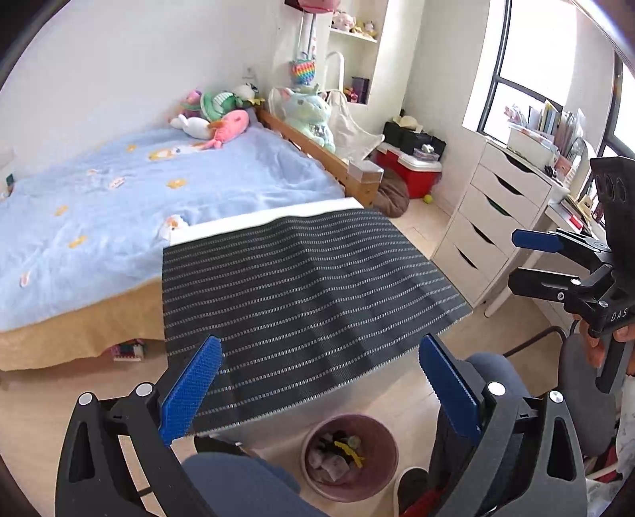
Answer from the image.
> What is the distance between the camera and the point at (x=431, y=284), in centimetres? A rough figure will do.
approximately 37 centimetres
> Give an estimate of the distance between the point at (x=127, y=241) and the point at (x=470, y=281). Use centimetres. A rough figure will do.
approximately 128 centimetres
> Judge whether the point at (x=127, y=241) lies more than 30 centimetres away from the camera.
yes
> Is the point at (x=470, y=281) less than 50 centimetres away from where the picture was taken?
no
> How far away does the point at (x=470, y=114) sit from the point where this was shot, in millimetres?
approximately 1239 millimetres
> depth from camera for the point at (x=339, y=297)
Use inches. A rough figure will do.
approximately 13 inches
